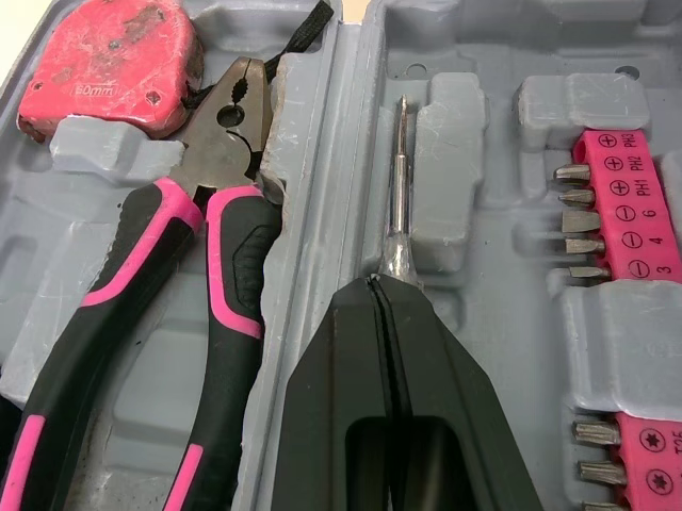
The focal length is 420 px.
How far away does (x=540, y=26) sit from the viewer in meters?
0.145

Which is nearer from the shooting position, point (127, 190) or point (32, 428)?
point (32, 428)

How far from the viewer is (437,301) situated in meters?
0.113

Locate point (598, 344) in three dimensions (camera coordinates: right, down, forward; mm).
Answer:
(59, 20, 95)

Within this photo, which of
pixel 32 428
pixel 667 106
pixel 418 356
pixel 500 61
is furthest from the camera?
pixel 500 61

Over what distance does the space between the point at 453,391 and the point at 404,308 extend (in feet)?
0.066

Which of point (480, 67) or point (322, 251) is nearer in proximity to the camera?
point (322, 251)

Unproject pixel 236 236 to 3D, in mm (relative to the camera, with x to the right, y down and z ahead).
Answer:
(-29, -6, 117)

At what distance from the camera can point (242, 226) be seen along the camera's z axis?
0.118 m

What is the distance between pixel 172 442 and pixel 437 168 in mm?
103

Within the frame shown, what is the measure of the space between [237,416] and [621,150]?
0.409 feet

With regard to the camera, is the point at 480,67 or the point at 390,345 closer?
the point at 390,345

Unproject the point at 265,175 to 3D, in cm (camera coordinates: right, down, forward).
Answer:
(-2.3, -2.5, 12.8)

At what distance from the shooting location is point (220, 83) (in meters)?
0.144

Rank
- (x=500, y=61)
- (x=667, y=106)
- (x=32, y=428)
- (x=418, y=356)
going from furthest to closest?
(x=500, y=61)
(x=667, y=106)
(x=32, y=428)
(x=418, y=356)

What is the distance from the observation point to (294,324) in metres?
0.106

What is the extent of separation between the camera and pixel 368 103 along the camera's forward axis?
130mm

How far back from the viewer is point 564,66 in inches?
5.75

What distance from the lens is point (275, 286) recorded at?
11.2cm

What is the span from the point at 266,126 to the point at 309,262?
5.4 cm

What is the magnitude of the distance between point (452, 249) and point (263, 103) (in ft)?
0.258

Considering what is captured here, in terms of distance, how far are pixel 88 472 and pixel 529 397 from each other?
11.3 cm

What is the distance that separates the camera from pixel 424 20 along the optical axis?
149 mm
